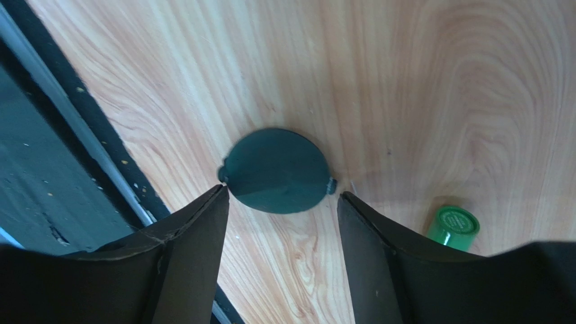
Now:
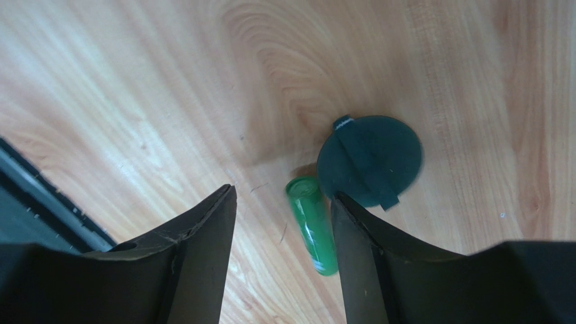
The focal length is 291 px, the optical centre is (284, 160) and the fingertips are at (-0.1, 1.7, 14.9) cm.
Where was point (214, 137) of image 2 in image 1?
[357, 145]
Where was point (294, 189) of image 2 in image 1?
[444, 219]
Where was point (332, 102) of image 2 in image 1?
[520, 136]
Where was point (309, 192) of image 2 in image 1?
[464, 229]
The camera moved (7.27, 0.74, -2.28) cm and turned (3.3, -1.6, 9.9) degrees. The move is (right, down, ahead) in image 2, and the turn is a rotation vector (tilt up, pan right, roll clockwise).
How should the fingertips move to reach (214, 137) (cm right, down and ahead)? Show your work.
In image 1: (357, 145)
Lens distortion: small
With the camera's turn undone = (357, 145) rotated by (-3.3, 1.6, -9.9) degrees = (363, 149)
Shift in x = 363 − 214 = 149 px
Pixels from centre = 363 − 284 = 79 px
Depth = (focal length × move right − pixels from centre × move ahead) ÷ shift = (291 × 7.27 − 79 × (-2.28)) ÷ 149 = (2115.57 − (-180.12)) ÷ 149 = 2295.69 ÷ 149 = 15.4 cm
Right of the camera = (x − centre x) × depth ÷ focal length = (214 − 284) × 15.4 ÷ 291 = -3.7 cm
Down from the camera = (y − centre y) × depth ÷ focal length = (137 − 160) × 15.4 ÷ 291 = -1.2 cm
From the fingertips = (right, down, depth) − fingertips = (-3.7, -1.2, 15.4) − (-0.1, 1.7, 14.9) = (-3.6, -2.9, 0.5) cm
Would the fingertips close on that exact spot? no
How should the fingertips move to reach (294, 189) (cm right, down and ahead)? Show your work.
In image 1: (444, 219)
Lens distortion: small
With the camera's turn undone = (444, 219) rotated by (-3.3, 1.6, -9.9) degrees = (466, 208)
Shift in x = 466 − 294 = 172 px
Pixels from centre = 466 − 284 = 182 px
Depth = (focal length × move right − pixels from centre × move ahead) ÷ shift = (291 × 7.27 − 182 × (-2.28)) ÷ 172 = (2115.57 − (-414.96)) ÷ 172 = 2530.53 ÷ 172 = 14.7 cm
Right of the camera = (x − centre x) × depth ÷ focal length = (294 − 284) × 14.7 ÷ 291 = 0.5 cm
Down from the camera = (y − centre y) × depth ÷ focal length = (189 − 160) × 14.7 ÷ 291 = 1.5 cm
From the fingertips = (right, down, depth) − fingertips = (0.5, 1.5, 14.7) − (-0.1, 1.7, 14.9) = (0.6, -0.2, -0.2) cm
Would the fingertips close on that exact spot? yes
